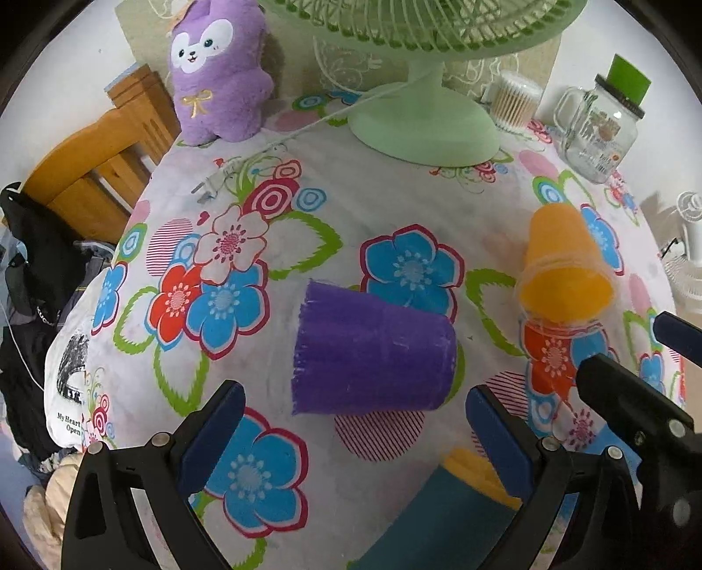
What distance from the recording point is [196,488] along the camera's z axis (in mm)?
61

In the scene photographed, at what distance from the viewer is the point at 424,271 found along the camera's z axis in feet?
0.611

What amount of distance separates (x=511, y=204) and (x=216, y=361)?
28.0 centimetres

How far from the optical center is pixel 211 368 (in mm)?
170

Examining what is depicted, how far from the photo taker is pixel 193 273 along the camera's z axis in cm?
19.9

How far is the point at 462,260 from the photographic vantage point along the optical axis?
18.8cm

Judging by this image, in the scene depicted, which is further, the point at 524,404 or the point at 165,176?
the point at 165,176

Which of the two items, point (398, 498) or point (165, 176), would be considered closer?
point (398, 498)

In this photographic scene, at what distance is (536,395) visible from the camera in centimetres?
14.9

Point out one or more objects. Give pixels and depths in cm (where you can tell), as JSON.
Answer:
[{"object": "wooden chair", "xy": [96, 171]}, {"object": "purple cup", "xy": [373, 355], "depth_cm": 10.8}, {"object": "purple plush toy", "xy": [219, 74]}]

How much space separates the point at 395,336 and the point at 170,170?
351 millimetres

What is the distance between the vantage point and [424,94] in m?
0.205

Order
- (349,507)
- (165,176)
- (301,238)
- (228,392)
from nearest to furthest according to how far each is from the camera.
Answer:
(228,392) < (349,507) < (301,238) < (165,176)

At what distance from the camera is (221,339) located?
177mm

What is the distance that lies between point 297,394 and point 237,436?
0.296ft

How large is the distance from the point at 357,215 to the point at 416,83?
16.0 centimetres

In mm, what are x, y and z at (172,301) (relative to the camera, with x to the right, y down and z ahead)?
(-153, -3, 191)

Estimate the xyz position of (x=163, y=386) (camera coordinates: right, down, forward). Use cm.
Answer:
(-14.8, 6.4, 16.6)
